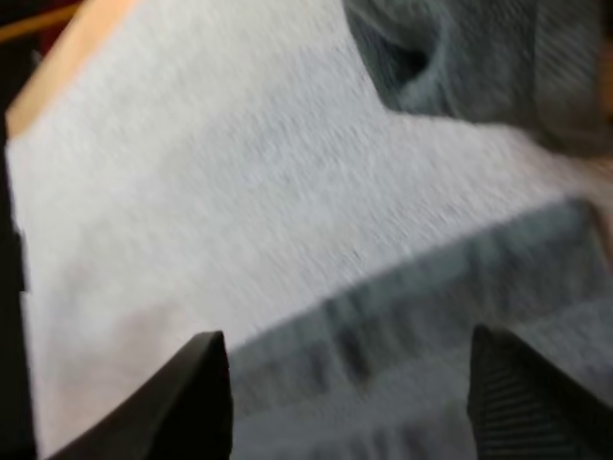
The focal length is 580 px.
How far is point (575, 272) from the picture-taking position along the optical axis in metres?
0.224

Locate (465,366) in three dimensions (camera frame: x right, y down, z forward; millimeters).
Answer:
(67, 56, 258)

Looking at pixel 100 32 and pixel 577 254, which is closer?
pixel 577 254

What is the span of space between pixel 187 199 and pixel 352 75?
169 mm

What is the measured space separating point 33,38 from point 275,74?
95.9cm

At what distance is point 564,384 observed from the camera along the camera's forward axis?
90 millimetres

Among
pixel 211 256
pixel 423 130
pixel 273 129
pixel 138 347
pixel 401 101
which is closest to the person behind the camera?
pixel 401 101

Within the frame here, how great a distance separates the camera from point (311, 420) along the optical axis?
1.077ft

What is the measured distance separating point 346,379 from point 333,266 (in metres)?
0.060

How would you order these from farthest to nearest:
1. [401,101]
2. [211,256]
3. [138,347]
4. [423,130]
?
[138,347] → [211,256] → [423,130] → [401,101]

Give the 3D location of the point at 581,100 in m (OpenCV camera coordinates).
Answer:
(0.075, -0.039, 0.164)

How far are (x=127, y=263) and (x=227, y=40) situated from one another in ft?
0.665

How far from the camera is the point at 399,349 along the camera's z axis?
0.931 ft

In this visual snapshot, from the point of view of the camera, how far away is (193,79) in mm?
410

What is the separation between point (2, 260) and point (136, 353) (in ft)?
0.959

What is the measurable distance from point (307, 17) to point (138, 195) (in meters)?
0.216

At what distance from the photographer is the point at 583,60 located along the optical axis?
0.161 m

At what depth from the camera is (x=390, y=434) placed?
0.289 m

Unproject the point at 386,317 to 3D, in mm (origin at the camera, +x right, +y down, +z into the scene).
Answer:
(36, 39, 289)

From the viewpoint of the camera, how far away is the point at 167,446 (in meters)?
0.081

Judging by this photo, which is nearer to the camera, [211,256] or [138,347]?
[211,256]

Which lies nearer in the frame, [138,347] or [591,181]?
[591,181]

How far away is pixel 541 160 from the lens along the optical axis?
232mm
